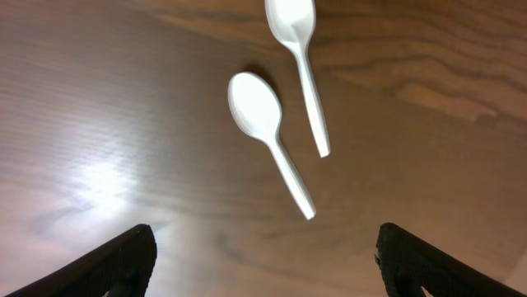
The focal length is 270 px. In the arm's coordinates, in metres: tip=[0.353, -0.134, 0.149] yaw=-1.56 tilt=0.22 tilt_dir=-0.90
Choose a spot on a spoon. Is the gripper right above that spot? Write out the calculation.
Spoon: at (253, 100)
Spot straight below the gripper: (232, 135)
Error right in the picture ≈ 0.018 m
Error up in the picture ≈ 0.033 m
Picture right, in the arm's axes = (cos(yaw), sin(yaw)) = (cos(-1.56), sin(-1.56)) = (0.011, -1.000)
Picture up, in the arm's axes = (-sin(yaw), cos(yaw)) = (1.000, 0.011)
Move = error right * picture right + error up * picture up = 0.018 * (0.011, -1.000) + 0.033 * (1.000, 0.011) = (0.033, -0.018) m
Target = tip + move = (0.353, -0.134) + (0.033, -0.018) = (0.386, -0.152) m
Distance to move = sqrt(0.033^2 + (-0.018)^2) = 0.038 m
Lined up (within 0.02 m)? 0.038 >= 0.02, so no
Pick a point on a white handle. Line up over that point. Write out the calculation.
White handle: at (288, 170)
Spot straight below the gripper: (232, 135)
Error right in the picture ≈ 0.054 m
Error up in the picture ≈ -0.037 m
Picture right, in the arm's axes = (cos(yaw), sin(yaw)) = (cos(-1.56), sin(-1.56)) = (0.011, -1.000)
Picture up, in the arm's axes = (-sin(yaw), cos(yaw)) = (1.000, 0.011)
Move = error right * picture right + error up * picture up = 0.054 * (0.011, -1.000) + (-0.037) * (1.000, 0.011) = (-0.036, -0.054) m
Target = tip + move = (0.353, -0.134) + (-0.036, -0.054) = (0.317, -0.188) m
Distance to move = sqrt((-0.036)^2 + (-0.054)^2) = 0.065 m
Lined up already (within 0.02 m)? 0.065 >= 0.02, so no
